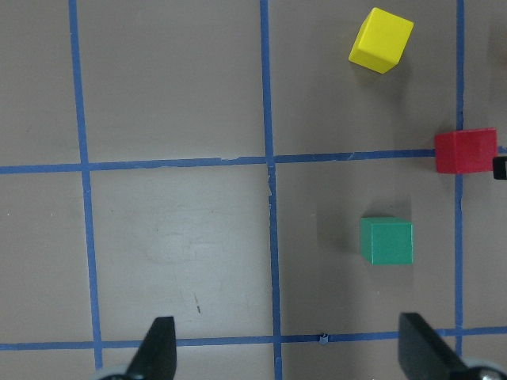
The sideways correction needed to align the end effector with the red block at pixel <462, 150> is 22.2 cm to the right.
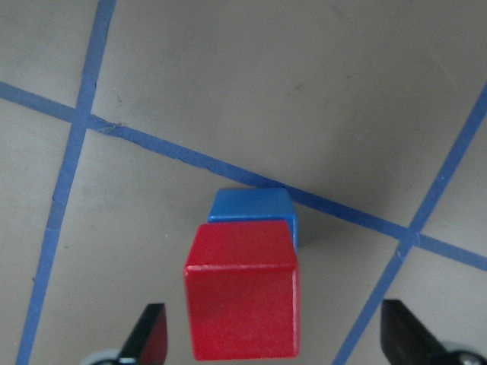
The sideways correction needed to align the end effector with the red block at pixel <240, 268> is 1.4 cm to the left.
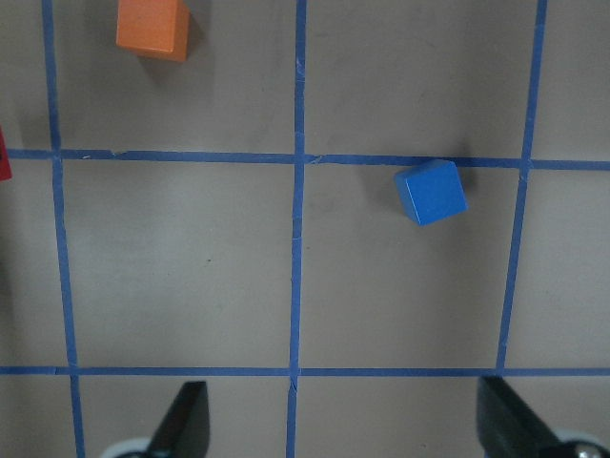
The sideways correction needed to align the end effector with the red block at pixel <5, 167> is 28.7 cm to the left.
